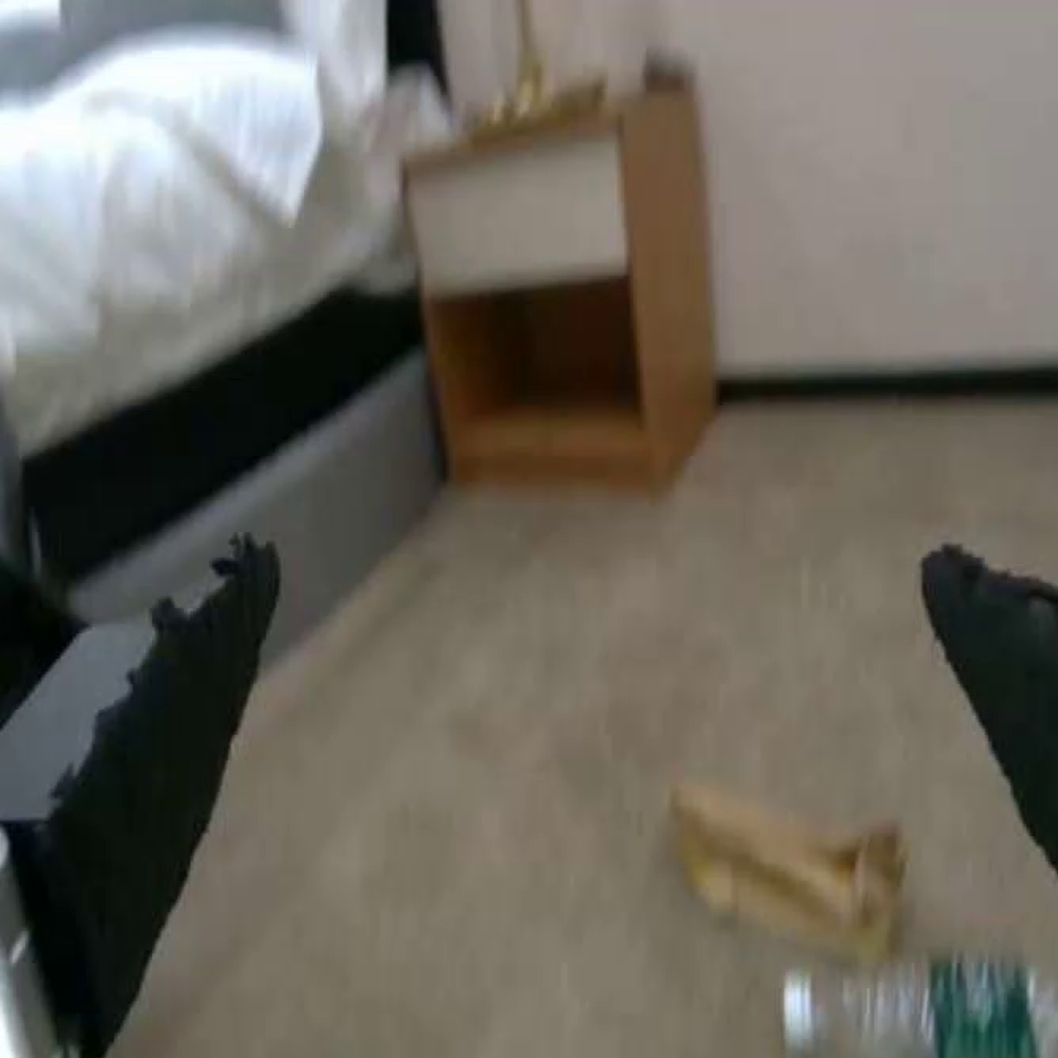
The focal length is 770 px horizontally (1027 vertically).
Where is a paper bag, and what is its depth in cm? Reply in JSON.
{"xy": [794, 871], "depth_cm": 58.5}
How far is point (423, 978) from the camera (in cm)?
64.2
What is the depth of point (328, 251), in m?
1.104
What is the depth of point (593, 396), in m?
1.417
